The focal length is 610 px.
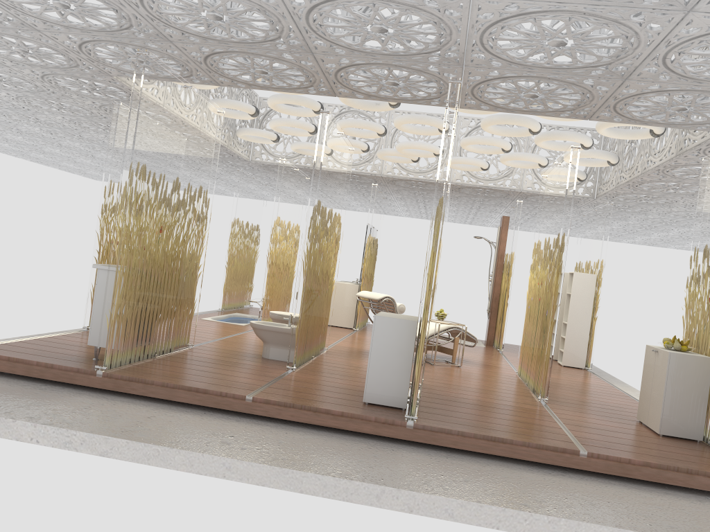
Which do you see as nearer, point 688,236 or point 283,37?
point 283,37

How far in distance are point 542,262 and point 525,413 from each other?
2.13 m

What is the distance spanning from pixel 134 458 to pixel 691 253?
5.30 metres

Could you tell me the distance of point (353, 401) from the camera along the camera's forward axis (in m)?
5.05

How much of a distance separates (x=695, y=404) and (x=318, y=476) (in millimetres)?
3481

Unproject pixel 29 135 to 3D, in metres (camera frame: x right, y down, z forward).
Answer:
(-6.21, -2.49, 11.73)

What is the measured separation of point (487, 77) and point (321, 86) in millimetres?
1683

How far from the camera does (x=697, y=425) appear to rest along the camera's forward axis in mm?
5223

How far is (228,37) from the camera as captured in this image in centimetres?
494

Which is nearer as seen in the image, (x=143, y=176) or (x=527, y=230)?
(x=143, y=176)

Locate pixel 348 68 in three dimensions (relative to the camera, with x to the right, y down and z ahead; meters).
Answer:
(-0.06, -1.71, 5.32)

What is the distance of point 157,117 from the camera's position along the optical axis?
17.2ft

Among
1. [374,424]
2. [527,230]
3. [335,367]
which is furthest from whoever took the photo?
[527,230]

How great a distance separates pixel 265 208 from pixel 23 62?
6.65 m

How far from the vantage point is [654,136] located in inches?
270

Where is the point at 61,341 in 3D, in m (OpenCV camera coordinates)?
(-2.87, 0.74, 6.01)

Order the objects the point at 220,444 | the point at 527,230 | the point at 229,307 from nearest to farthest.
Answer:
the point at 220,444 < the point at 229,307 < the point at 527,230

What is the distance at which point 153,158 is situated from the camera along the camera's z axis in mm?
5255

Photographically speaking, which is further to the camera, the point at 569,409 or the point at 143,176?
the point at 569,409

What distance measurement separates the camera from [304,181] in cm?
1069

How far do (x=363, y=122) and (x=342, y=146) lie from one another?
4.79ft

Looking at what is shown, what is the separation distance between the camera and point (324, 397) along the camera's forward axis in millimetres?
5039

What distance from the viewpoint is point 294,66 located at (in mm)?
5461
